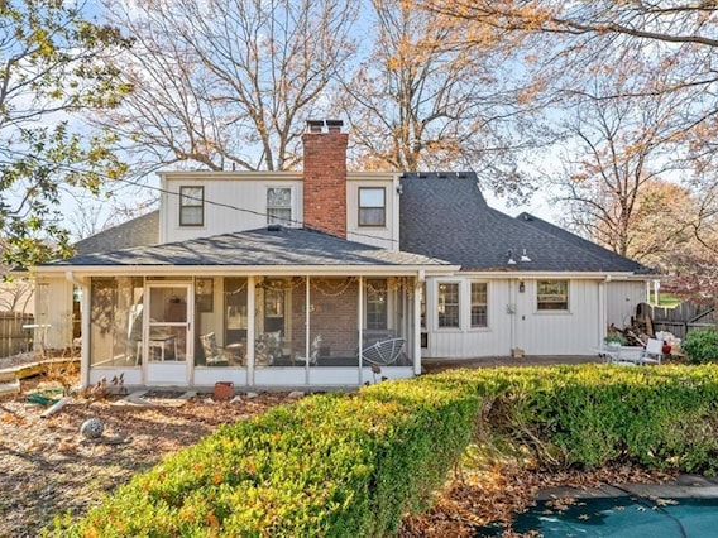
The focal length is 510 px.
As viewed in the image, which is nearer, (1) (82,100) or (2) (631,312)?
(1) (82,100)

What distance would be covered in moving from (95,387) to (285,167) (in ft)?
49.6

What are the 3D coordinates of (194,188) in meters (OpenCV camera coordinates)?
(-4.66, -2.26, 14.34)

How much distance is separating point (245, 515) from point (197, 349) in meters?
8.37

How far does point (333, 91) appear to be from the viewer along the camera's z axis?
2318 centimetres

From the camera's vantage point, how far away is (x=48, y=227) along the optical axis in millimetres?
9143

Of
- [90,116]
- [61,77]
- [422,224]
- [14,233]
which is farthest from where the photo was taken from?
[90,116]

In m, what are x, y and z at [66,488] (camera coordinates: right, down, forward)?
(-3.11, 2.33, 5.39)

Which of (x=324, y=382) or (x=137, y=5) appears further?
(x=137, y=5)

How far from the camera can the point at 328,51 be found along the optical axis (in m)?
22.3

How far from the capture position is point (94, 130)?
61.8ft

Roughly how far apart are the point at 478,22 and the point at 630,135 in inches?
520

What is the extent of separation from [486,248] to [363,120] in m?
11.1

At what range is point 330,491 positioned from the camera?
8.58ft

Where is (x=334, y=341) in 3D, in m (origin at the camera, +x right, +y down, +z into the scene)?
(-0.52, 1.54, 10.77)

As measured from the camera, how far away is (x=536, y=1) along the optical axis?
7.75 metres

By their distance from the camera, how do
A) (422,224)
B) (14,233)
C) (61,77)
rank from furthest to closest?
1. (422,224)
2. (61,77)
3. (14,233)

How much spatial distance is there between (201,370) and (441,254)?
7616 mm

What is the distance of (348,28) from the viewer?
2242cm

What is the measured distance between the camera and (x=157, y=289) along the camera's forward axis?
1014 centimetres

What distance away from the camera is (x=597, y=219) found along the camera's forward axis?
27.4 m

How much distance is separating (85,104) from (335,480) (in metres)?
10.5

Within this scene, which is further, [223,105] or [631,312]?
[223,105]
